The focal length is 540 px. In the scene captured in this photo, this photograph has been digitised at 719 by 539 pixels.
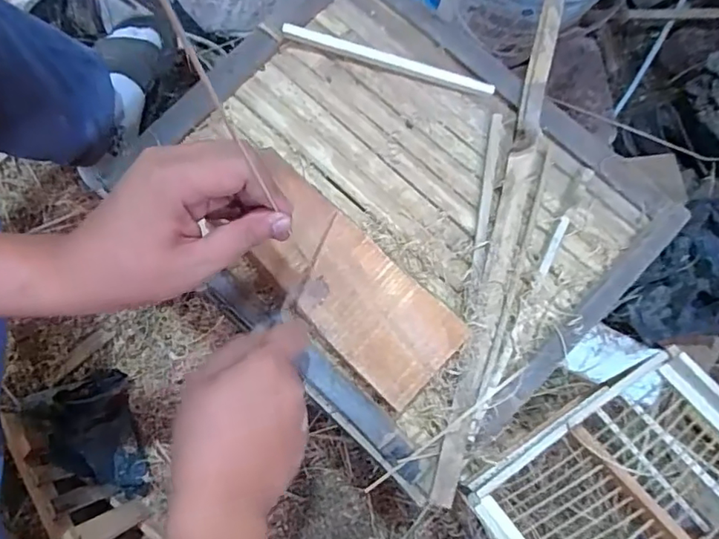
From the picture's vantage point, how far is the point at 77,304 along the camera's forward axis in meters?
0.29

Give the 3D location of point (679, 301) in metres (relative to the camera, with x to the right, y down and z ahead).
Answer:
(0.446, 0.047, 0.785)

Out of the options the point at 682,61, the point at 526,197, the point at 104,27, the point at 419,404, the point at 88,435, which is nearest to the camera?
the point at 419,404

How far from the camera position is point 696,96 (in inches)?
36.16

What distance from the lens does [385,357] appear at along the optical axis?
0.42m

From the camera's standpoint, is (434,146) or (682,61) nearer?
(434,146)

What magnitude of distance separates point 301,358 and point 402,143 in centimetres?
21.6

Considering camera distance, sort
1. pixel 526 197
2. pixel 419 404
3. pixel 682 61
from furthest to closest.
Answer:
pixel 682 61
pixel 526 197
pixel 419 404

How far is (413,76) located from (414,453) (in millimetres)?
341

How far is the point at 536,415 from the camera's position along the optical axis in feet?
2.54

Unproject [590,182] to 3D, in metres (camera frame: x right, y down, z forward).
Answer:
(0.204, -0.076, 0.500)

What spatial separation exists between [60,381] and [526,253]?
62.9cm

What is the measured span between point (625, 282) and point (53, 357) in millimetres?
714

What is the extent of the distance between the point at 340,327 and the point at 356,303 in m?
0.02

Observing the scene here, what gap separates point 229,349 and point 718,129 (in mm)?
891

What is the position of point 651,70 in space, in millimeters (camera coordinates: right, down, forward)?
(504, -343, 997)

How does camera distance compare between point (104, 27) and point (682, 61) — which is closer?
point (104, 27)

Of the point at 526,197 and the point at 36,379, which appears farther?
the point at 36,379

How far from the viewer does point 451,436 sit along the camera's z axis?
1.400 ft

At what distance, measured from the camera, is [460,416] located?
0.43m

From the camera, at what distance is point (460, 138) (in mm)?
512

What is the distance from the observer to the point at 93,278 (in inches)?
11.23

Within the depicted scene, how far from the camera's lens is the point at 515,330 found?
0.46m
